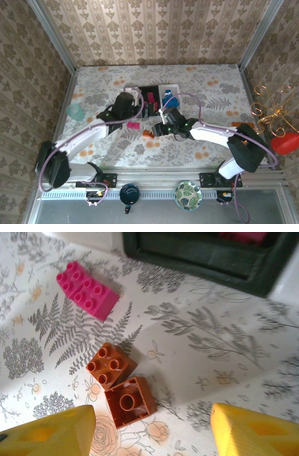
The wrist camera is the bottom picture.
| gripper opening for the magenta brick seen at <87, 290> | 30 mm |
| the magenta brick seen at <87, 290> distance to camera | 181 mm |
